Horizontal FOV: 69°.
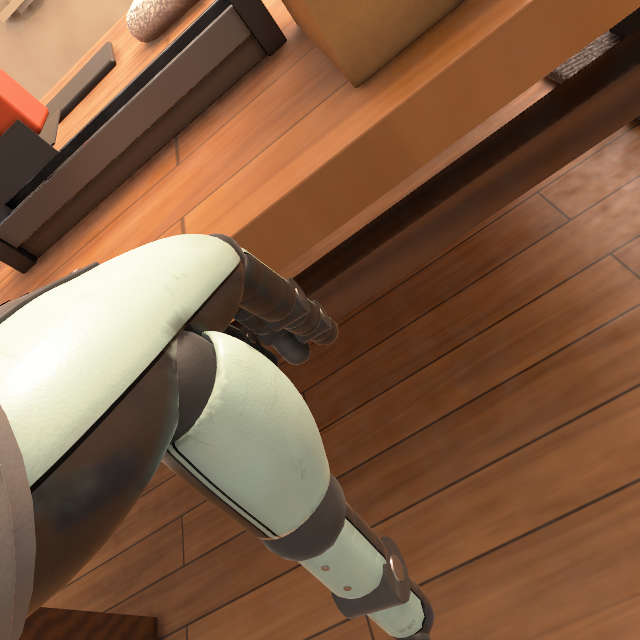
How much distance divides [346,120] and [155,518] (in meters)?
1.284

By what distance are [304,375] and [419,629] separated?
1.128 meters

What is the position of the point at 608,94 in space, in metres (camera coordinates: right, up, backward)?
(0.237, 0.185, -0.384)

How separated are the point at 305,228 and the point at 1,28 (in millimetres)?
3701

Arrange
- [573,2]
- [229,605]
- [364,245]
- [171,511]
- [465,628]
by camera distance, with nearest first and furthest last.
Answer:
[573,2] < [364,245] < [465,628] < [229,605] < [171,511]

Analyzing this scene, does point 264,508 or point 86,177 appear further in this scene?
point 86,177

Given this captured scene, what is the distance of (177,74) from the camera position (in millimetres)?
464

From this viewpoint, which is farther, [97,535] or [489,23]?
[489,23]

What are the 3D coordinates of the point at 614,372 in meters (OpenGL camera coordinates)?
(0.527, -0.094, -0.836)

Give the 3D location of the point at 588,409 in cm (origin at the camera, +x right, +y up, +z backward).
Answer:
(47.6, -15.9, -83.0)

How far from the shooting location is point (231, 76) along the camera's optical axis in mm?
483

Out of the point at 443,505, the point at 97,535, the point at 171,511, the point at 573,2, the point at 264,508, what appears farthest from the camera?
the point at 171,511

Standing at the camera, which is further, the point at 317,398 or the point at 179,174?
the point at 317,398

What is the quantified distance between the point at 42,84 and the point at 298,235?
12.234 ft

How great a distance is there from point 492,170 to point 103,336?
404 mm

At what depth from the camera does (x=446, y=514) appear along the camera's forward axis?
2.865 ft

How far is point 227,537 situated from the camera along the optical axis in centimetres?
112.7

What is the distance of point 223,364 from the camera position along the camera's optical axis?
0.293 feet

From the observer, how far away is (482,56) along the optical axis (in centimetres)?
28.7

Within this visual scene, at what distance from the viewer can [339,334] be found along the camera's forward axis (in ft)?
4.138

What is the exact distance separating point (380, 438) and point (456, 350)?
25.7 cm

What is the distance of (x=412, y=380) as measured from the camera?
1061 millimetres

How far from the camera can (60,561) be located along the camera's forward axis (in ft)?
0.200
